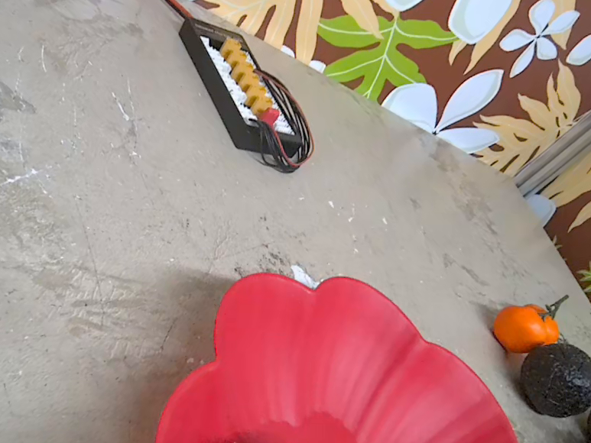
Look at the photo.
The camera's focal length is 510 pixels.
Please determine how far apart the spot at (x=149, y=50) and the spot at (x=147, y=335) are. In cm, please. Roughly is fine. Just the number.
27
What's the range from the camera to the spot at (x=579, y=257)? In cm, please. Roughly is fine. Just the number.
87
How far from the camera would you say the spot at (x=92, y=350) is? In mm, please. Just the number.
233
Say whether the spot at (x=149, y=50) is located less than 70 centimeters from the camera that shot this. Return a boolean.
True
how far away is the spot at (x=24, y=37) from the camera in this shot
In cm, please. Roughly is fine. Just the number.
35
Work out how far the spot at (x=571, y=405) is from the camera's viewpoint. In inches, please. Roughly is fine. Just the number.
17
